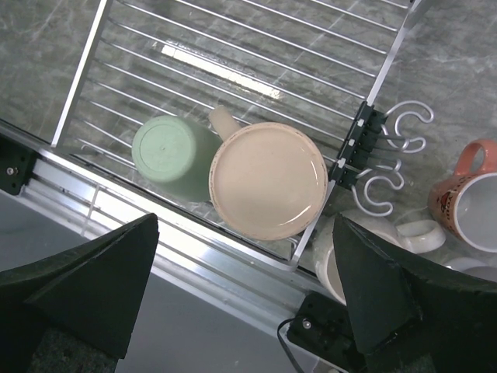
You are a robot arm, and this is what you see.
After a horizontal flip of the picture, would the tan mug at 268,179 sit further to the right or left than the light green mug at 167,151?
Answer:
Left
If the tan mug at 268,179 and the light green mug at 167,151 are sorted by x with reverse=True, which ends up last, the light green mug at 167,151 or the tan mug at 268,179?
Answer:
The light green mug
